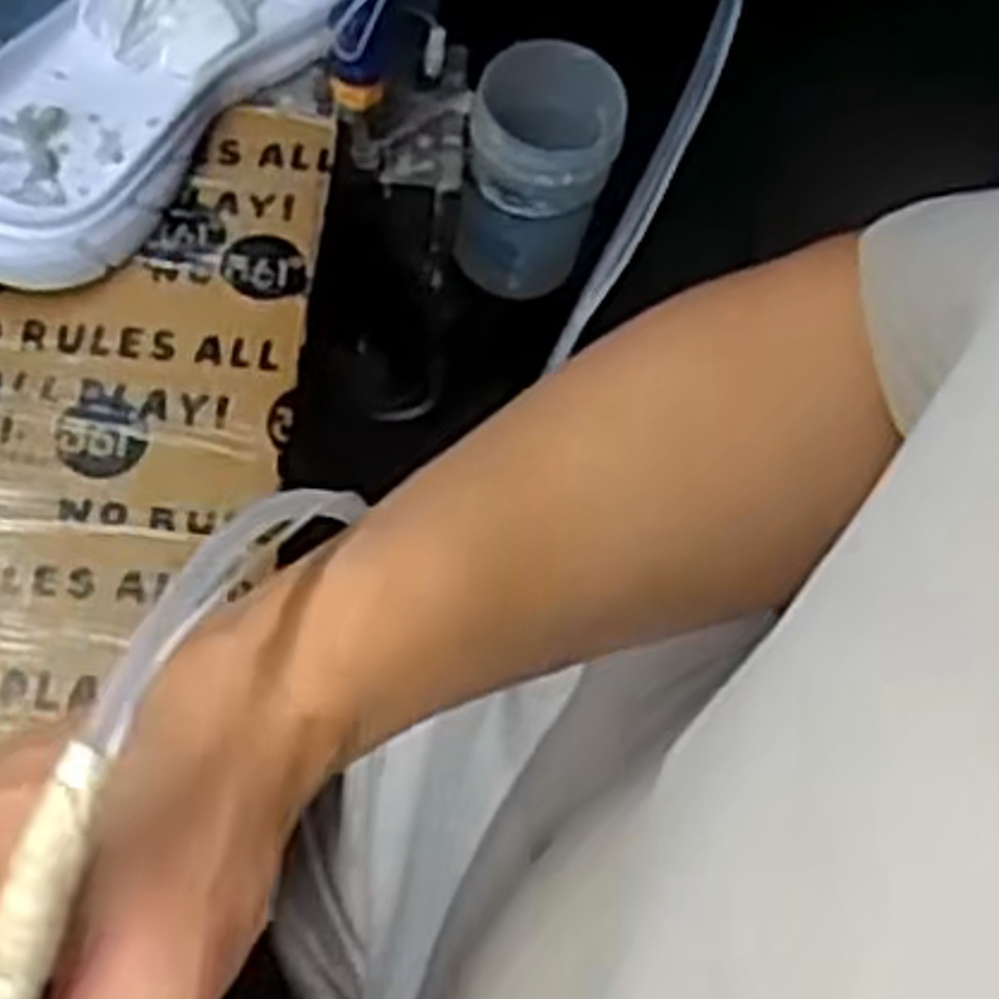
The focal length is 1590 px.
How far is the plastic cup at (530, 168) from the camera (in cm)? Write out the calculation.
Edges: (556, 40), (526, 300)
Actual span ~ 13.2 cm
Span in the image = sqrt((556 - 526)**2 + (300 - 40)**2) = 262 px
Depth = focal length * actual span / span in the image = 1590 * 13.2 / 262 = 80.1 cm
